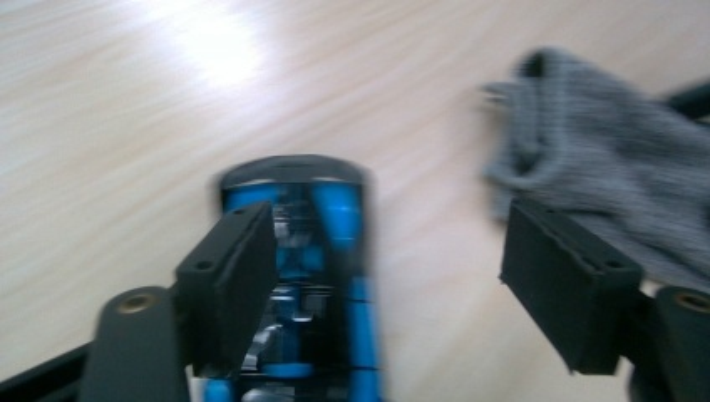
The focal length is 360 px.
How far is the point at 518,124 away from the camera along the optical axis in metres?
0.199

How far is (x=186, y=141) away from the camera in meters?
0.210

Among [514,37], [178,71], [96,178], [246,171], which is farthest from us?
[514,37]

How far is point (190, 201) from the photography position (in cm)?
18.9

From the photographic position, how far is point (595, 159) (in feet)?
0.615

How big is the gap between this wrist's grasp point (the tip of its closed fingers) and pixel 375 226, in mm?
74

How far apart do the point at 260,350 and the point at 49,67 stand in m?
0.241

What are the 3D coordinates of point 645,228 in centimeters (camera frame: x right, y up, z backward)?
(14.5, -1.4, -18.1)

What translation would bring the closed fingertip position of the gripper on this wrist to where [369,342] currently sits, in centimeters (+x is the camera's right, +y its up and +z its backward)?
(-0.4, -4.6, -2.5)

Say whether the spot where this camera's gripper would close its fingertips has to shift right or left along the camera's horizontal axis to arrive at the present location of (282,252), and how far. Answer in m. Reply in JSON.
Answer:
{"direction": "left", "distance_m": 0.039}

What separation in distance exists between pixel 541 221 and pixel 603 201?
13.0cm

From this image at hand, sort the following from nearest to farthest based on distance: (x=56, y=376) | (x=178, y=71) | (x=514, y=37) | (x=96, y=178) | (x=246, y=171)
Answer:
(x=56, y=376) < (x=246, y=171) < (x=96, y=178) < (x=178, y=71) < (x=514, y=37)

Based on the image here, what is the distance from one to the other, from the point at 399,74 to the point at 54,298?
22.7 centimetres

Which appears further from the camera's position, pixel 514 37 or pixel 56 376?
pixel 514 37

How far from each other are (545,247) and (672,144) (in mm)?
168

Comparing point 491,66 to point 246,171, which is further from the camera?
point 491,66

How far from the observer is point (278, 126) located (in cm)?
21.9

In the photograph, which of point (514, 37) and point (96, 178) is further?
point (514, 37)

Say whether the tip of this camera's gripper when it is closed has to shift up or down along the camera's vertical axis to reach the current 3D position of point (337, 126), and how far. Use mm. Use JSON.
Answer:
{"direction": "up", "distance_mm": 53}

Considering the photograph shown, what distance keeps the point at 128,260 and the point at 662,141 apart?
0.276 m

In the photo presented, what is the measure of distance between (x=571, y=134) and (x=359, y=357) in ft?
0.512

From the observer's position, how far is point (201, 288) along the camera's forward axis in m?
0.066

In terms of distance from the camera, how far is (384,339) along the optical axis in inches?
6.28

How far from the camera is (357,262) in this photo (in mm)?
151

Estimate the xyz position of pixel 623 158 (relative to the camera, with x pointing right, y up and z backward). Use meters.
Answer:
(0.143, 0.023, -0.193)

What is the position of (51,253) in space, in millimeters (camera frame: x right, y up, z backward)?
(-145, -25, -172)

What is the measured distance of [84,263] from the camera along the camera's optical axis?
170 mm
